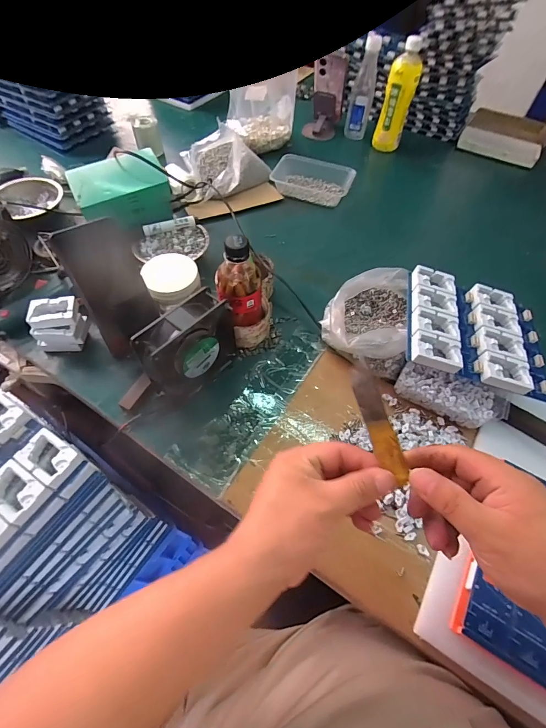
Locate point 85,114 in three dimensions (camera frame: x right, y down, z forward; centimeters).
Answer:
(-41.8, -55.4, 75.9)

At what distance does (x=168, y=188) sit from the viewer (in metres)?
0.57

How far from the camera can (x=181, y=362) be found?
41.5 centimetres

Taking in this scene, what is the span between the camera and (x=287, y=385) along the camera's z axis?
1.599 feet

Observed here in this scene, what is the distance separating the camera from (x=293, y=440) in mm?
440

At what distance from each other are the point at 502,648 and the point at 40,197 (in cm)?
95.2

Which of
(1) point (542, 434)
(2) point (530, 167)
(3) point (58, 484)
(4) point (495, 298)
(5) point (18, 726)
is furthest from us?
(2) point (530, 167)

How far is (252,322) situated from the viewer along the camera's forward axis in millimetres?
472

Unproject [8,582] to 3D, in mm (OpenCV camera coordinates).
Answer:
(-283, 234, 365)

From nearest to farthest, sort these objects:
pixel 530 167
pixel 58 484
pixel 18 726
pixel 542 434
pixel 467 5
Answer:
pixel 18 726
pixel 58 484
pixel 542 434
pixel 467 5
pixel 530 167

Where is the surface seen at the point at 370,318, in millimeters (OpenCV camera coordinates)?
(154, -73, 540)

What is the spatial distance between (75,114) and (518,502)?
995 mm

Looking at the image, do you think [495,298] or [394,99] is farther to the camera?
[394,99]

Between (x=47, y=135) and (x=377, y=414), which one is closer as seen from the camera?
(x=377, y=414)

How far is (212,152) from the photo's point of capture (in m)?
0.71

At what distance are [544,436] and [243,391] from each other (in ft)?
1.29

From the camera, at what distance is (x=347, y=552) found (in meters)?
0.38

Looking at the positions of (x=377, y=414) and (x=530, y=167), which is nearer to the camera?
(x=377, y=414)

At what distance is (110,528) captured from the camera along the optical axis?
1.495 feet

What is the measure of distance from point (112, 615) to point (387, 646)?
0.873ft

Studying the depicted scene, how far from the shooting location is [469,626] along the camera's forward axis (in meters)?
0.32

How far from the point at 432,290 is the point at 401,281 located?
50 mm

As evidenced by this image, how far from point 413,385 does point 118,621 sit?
391 millimetres
